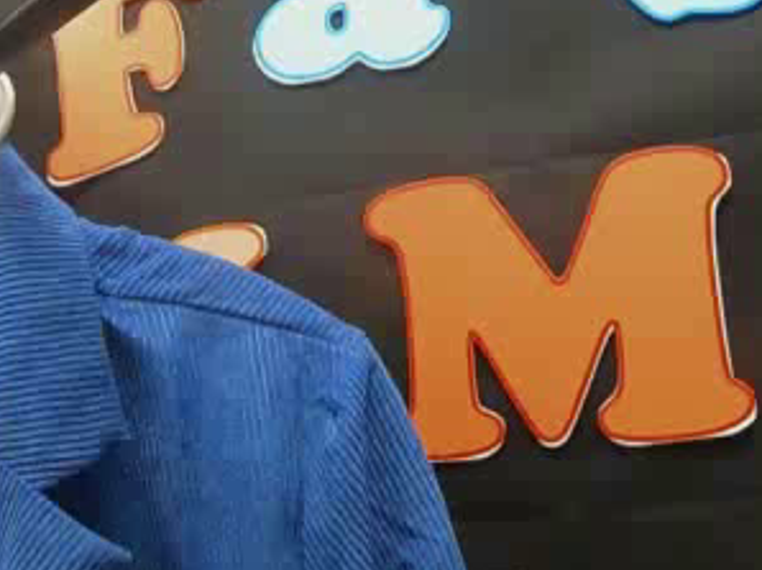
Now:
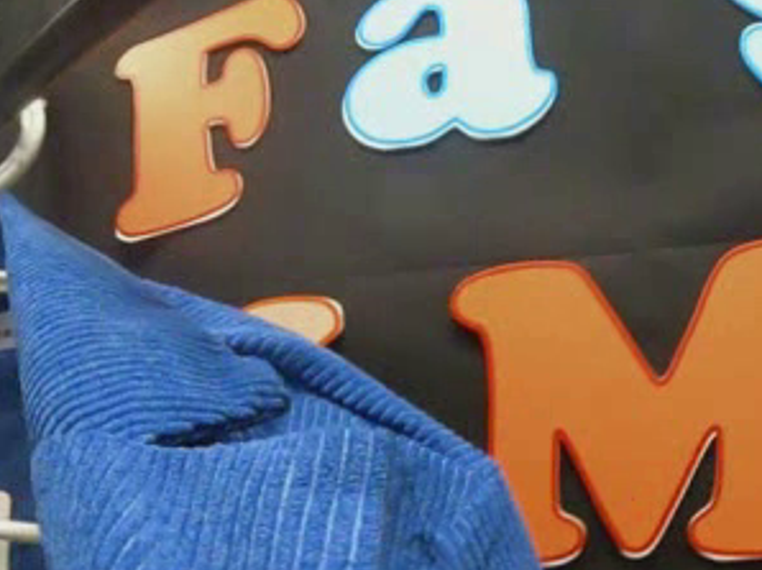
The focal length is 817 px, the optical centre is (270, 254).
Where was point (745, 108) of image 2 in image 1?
[624, 32]
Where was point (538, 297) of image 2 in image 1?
[442, 210]
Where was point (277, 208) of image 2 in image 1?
[197, 144]
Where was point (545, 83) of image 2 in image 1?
[439, 16]
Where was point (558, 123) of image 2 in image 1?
[452, 53]
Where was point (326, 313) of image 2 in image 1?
[251, 237]
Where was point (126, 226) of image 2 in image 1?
[58, 170]
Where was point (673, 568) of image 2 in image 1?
[588, 455]
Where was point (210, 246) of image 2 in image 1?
[138, 183]
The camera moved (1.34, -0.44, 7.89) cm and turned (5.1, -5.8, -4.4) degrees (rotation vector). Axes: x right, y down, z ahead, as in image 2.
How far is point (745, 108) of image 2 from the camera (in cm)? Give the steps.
Same point in image 1: (624, 32)
Lens distortion: too large to triangulate
Depth by eye: about 70.1 cm
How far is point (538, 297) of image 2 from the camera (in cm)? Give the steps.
Same point in image 1: (442, 210)
Lens distortion: too large to triangulate
Depth by eye: about 78.3 cm
